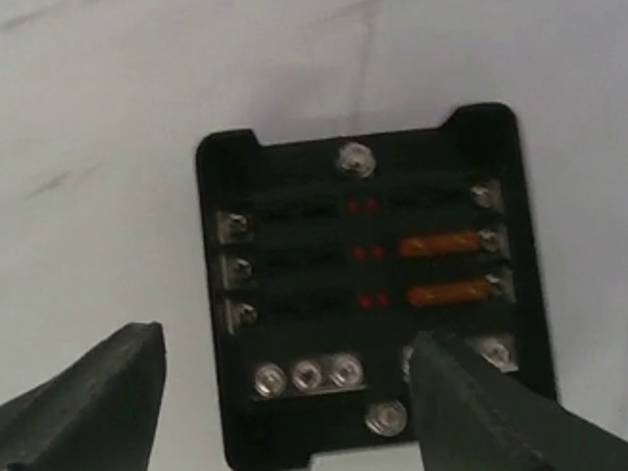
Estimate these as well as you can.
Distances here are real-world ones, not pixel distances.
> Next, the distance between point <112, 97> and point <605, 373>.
About 16.7cm apart.
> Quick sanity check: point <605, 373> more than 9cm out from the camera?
Yes.
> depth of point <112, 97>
Looks like 22.7cm.
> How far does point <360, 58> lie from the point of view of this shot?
Somewhere near 22.9cm.
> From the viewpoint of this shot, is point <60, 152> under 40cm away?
Yes.
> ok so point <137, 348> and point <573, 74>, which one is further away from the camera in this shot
That would be point <573, 74>.
